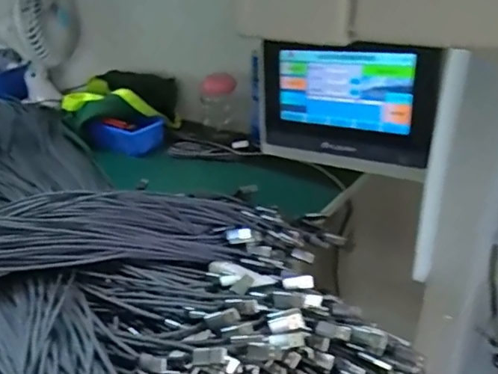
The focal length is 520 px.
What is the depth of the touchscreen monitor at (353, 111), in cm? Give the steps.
Opposite edges: (260, 111), (438, 110)
True span ~ 20.5 cm
Apparent span = sqrt((438 - 260)**2 + (111 - 110)**2) = 178 px
Depth = focal length * true span / apparent span = 520 * 20.5 / 178 = 59.9 cm
